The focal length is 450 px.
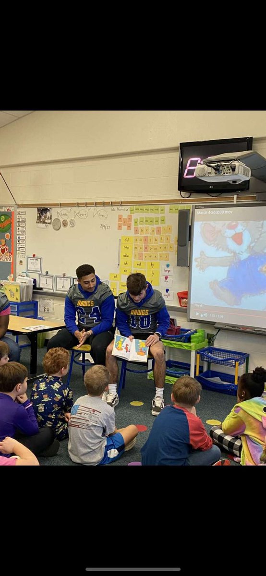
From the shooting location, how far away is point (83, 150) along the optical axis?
5.04 meters

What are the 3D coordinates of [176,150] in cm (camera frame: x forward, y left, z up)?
(437, -42, 135)

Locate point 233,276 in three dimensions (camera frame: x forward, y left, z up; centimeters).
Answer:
(393, -88, 10)

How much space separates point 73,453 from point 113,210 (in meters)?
2.96

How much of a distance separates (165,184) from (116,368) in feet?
6.36

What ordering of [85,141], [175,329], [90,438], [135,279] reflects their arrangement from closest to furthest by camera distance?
[90,438] → [135,279] → [175,329] → [85,141]

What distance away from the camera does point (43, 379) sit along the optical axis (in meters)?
2.71

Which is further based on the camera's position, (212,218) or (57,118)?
(57,118)

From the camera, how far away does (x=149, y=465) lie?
204cm

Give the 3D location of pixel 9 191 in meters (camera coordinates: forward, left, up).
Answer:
(5.88, 1.62, 1.27)

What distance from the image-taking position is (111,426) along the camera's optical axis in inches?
97.2

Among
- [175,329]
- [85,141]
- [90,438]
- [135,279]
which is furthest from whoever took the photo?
[85,141]

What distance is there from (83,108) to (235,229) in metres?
2.93

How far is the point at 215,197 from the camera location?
4141 millimetres

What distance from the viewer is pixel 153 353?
3.46 m

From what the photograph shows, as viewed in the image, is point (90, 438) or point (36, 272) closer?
point (90, 438)

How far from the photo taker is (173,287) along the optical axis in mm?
4473

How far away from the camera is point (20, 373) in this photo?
225 cm

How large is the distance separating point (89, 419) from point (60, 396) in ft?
1.19

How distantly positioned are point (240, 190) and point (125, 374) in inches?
74.6

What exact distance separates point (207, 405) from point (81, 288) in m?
1.43

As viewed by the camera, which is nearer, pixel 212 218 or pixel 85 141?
pixel 212 218

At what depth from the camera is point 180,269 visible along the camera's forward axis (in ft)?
14.5
